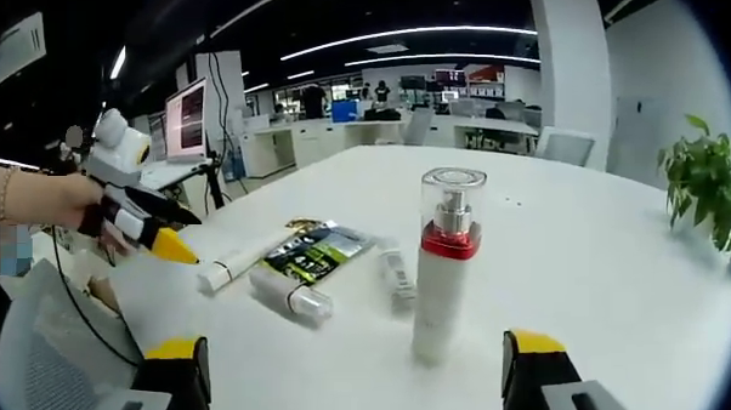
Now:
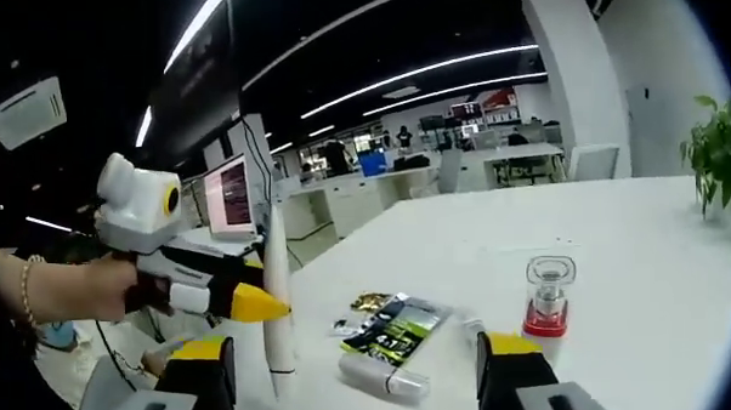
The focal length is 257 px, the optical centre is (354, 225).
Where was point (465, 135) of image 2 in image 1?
[444, 100]
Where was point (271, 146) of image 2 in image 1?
[246, 84]
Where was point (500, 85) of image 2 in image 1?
[491, 61]
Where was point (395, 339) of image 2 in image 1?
[312, 261]
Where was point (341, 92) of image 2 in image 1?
[325, 40]
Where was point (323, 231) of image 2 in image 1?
[284, 171]
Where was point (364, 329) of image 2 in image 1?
[286, 250]
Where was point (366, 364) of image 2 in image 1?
[275, 280]
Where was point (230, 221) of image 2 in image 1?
[184, 144]
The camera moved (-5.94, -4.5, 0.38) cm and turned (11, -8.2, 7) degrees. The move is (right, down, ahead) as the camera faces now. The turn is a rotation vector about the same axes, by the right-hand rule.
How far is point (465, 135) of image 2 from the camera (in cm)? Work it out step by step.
In image 1: (444, 100)
Lens distortion: too large to triangulate
Depth by eye ≈ 483.2 cm
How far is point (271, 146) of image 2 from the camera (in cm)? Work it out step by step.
In image 1: (246, 84)
Lens distortion: too large to triangulate
Depth by eye ≈ 511.6 cm
